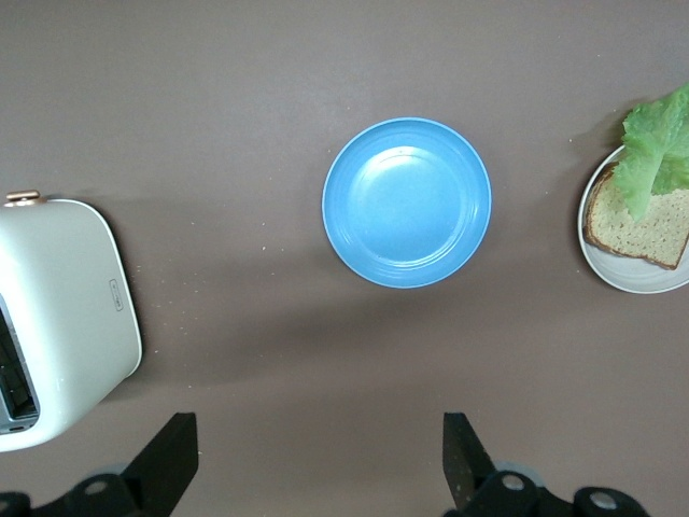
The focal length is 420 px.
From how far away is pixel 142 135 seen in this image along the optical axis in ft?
1.586

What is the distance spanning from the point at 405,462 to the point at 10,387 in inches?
18.65

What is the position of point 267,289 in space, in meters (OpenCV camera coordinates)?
(-0.102, 0.033, 0.527)

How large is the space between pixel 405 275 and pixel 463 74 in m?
0.244

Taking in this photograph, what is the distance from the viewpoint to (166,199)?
0.500 meters

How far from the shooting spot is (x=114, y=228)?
50.5 cm

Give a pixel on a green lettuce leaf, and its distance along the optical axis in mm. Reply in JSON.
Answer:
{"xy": [659, 151], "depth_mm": 465}

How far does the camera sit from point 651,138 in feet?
1.533

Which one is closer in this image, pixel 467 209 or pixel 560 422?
pixel 467 209

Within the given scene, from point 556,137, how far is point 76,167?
572 mm

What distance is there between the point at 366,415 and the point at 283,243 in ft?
0.851

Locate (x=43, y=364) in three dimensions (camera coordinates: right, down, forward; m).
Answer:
(-0.273, 0.091, 0.370)

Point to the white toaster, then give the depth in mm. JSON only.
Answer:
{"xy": [65, 312], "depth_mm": 390}

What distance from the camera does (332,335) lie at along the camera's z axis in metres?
0.543

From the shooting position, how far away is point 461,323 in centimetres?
54.5

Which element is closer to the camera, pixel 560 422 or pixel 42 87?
pixel 42 87

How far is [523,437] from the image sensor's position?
58.3cm

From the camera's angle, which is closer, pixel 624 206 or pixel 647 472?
pixel 624 206

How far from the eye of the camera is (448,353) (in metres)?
0.553

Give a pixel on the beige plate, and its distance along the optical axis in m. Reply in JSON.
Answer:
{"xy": [635, 282], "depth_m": 0.523}

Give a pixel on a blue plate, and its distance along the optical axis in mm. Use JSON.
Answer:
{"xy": [408, 200], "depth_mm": 502}
